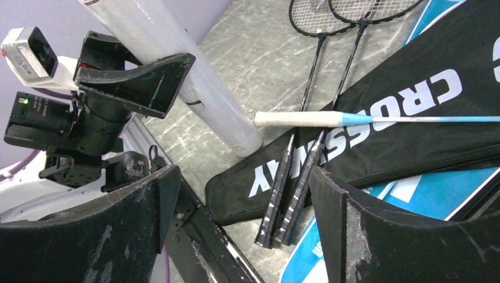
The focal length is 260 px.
### Would turning the camera right reduce the error in centring the white tube at pixel <140, 20>?
1) no
2) yes
1

### Which edge of the photo, right or left, is the black cover at pixel <436, 79> nearer to?
1) right
2) left
1

### To centre the white tube at pixel <140, 20> in a zoomed-in view, which direction should the image itself be dragged, right or left?
1) left
2) right
2

